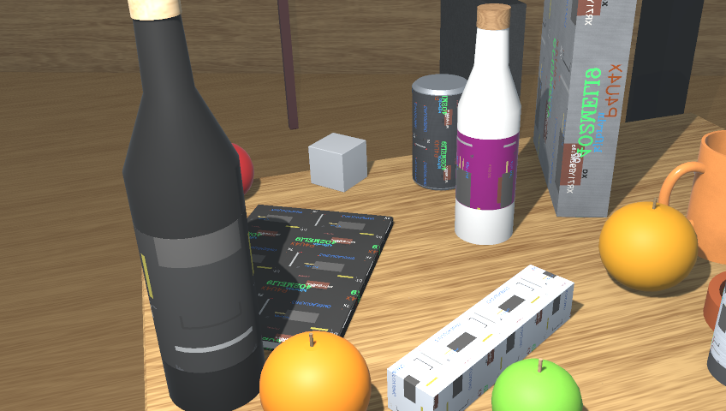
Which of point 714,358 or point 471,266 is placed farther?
point 471,266

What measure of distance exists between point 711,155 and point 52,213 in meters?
2.287

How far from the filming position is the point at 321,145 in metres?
0.849

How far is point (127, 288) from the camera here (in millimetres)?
2052

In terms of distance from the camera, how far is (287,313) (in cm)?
62.1

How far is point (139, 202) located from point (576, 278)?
0.408 m

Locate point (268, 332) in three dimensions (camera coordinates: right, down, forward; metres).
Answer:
(-0.078, 0.105, 0.598)

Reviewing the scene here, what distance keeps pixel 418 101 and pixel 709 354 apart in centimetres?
39.5

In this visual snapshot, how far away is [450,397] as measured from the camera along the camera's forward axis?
50.4 cm

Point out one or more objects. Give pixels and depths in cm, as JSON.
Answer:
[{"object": "mug", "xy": [705, 195], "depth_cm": 67.1}, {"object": "block", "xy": [338, 162], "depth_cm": 83.1}, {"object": "box", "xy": [480, 344], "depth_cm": 53.2}, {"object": "bottle", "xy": [191, 225], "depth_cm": 45.8}]

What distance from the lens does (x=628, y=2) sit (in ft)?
2.181

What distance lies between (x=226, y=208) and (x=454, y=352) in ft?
0.642

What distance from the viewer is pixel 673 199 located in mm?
802

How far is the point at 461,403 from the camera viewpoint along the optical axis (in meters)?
0.518

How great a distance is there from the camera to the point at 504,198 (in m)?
0.709

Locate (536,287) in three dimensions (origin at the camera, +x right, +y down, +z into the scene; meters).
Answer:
(0.143, 0.067, 0.594)

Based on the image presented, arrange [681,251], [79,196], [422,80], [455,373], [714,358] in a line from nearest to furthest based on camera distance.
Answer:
[455,373] → [714,358] → [681,251] → [422,80] → [79,196]

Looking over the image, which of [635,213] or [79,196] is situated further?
[79,196]
